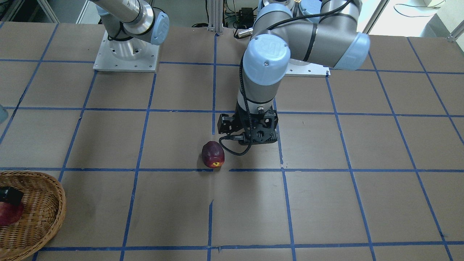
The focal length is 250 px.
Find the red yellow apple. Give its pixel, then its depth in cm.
(10, 214), 68.9 cm
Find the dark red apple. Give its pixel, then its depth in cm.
(212, 153), 80.4 cm
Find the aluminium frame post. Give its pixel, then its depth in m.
(215, 7), 1.090 m
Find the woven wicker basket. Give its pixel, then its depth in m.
(43, 217), 0.738 m
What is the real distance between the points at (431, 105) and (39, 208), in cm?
145.7
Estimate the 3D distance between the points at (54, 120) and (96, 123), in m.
0.149
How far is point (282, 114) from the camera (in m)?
0.984
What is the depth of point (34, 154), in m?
0.847
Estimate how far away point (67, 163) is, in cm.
83.8
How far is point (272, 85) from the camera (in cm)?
44.7
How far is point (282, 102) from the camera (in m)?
1.010
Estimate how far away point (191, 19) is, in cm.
227.2
